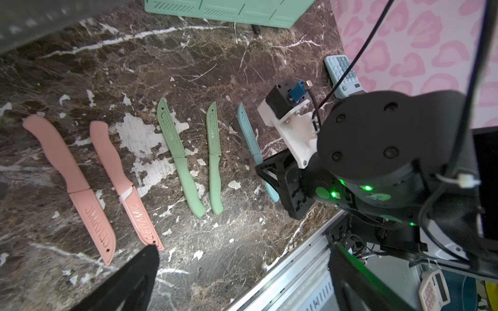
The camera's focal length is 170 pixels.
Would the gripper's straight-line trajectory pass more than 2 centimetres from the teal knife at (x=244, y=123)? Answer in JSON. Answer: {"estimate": false}
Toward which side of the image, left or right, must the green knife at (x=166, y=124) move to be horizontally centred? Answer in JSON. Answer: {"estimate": "right"}
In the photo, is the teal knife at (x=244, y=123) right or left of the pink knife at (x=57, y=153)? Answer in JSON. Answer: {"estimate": "right"}
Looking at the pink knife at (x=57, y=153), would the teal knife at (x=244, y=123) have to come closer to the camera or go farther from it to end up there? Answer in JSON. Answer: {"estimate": "closer"}
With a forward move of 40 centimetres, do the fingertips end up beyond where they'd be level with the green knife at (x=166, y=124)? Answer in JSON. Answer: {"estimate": true}
